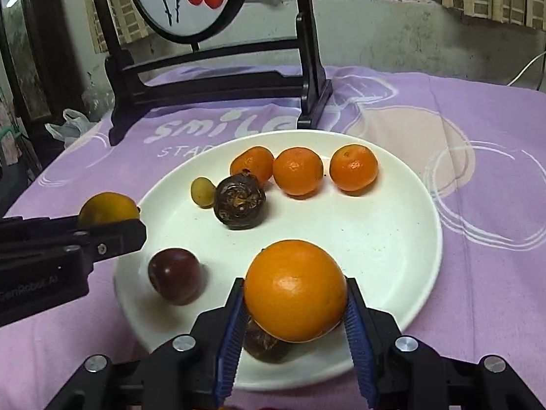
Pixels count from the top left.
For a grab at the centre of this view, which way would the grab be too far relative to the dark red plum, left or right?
Right
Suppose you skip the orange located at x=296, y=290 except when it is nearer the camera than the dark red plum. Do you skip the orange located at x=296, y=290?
No
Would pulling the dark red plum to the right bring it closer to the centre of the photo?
Yes
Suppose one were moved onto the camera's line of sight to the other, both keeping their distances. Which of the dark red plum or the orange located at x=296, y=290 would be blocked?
The dark red plum
